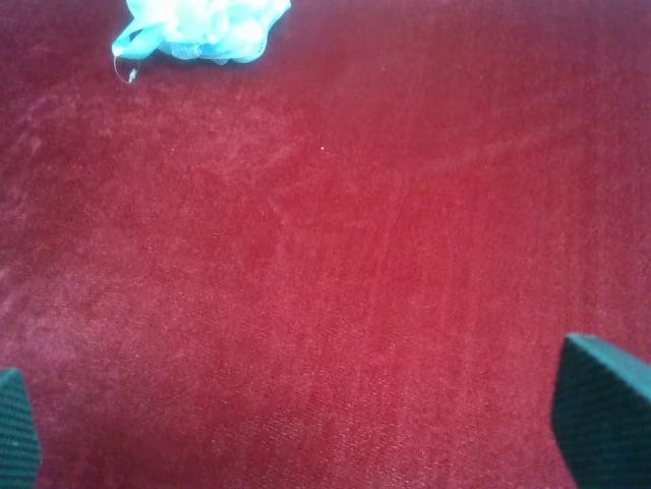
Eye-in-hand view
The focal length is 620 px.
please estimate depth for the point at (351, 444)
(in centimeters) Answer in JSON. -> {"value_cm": 35.6}
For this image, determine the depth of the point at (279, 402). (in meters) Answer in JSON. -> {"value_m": 0.372}
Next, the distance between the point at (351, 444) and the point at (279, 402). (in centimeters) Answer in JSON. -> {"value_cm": 4.9}
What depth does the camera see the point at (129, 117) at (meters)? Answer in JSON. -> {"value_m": 0.511}
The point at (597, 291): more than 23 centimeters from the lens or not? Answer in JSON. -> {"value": true}
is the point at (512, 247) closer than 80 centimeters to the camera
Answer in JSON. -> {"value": true}
